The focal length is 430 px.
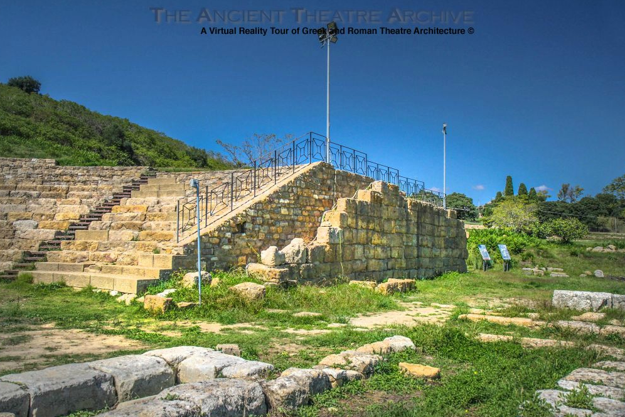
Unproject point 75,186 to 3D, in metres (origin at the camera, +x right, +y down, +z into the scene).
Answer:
(-10.15, -0.92, 18.35)

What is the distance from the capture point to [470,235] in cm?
2841

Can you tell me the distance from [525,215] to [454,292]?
33.7 m

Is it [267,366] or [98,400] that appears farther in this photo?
[267,366]

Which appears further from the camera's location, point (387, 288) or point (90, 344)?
point (387, 288)

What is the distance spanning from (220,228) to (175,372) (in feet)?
22.2

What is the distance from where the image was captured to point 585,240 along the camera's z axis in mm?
39828

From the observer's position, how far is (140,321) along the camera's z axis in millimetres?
7840

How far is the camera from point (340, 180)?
1590 cm

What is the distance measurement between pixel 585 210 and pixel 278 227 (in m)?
61.9

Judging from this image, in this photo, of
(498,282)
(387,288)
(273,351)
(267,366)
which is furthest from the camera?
(498,282)

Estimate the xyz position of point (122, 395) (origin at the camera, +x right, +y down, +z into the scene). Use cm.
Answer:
(-171, 167, 383)

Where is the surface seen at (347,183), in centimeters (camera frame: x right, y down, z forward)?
(133, -97, 1633)

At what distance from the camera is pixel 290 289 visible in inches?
415

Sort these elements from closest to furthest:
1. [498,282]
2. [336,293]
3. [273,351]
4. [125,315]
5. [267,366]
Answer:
[267,366], [273,351], [125,315], [336,293], [498,282]

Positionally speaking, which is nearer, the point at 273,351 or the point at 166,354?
the point at 166,354

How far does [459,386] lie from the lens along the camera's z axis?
4.64m

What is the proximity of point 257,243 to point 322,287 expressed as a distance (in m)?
2.20

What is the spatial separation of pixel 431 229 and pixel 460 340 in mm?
14176

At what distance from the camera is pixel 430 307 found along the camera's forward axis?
36.1 ft

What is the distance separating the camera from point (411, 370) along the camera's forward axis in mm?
5078

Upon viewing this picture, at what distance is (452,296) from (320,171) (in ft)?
19.5

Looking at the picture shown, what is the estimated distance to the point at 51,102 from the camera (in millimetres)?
31393
